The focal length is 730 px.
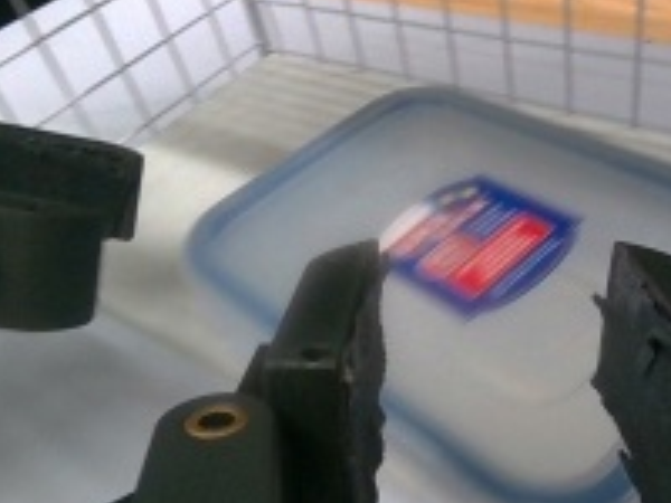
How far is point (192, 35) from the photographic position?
439 mm

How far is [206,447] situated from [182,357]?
17.7 cm

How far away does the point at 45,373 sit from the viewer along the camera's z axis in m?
0.255

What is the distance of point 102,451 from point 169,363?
0.111 ft

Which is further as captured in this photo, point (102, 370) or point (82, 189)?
point (102, 370)

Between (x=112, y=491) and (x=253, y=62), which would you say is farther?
(x=253, y=62)

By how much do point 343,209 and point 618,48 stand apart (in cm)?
19.8

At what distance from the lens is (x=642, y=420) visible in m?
0.085

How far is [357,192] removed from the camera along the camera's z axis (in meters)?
0.185

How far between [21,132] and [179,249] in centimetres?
8.4

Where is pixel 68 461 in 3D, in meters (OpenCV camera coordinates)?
(-0.078, 0.062, 0.224)

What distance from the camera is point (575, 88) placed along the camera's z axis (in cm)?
29.3

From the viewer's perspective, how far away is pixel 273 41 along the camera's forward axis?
0.363 metres

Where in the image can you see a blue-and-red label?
[481, 239]

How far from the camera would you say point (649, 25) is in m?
0.337

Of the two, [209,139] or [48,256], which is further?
[209,139]

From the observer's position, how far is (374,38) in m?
0.357

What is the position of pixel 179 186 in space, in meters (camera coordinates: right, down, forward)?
(-0.060, -0.025, 0.295)
